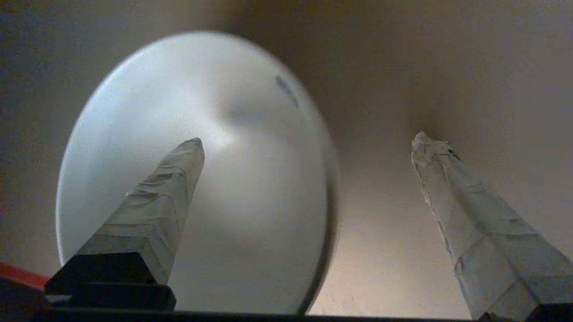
Please estimate how far the surface at (121, 55) lies from the surface at (24, 117). [mm] Number only.
104
depth from camera for the surface at (121, 55)
[mm] Number only.
181
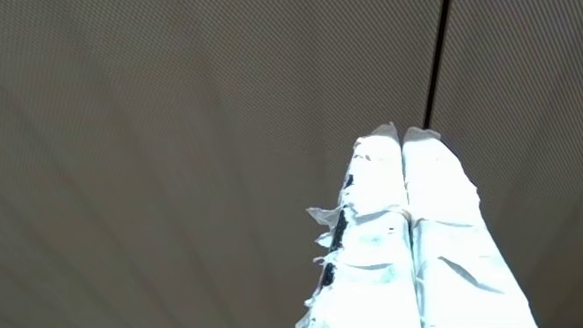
Please estimate how far the surface at (96, 224) lies from the surface at (246, 325). [mm] Number only.
208
depth from camera for the surface at (9, 149)
[mm] Number only.
306
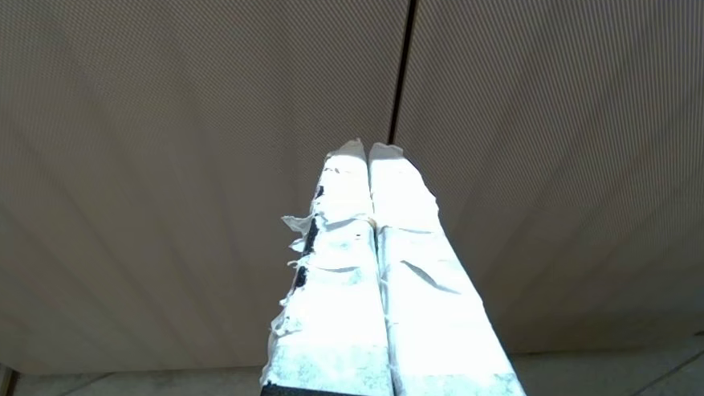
Please estimate how far the surface at (198, 163) lies from the surface at (434, 161). [mm] Number only.
132
depth from camera for the surface at (309, 83)
[mm] Number only.
239
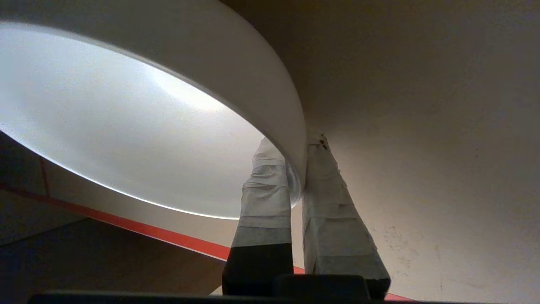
Please estimate how far the surface at (526, 86) lies from the surface at (202, 206). [mm] Number only.
179
depth from camera for the surface at (200, 210)
[mm] Number only.
183
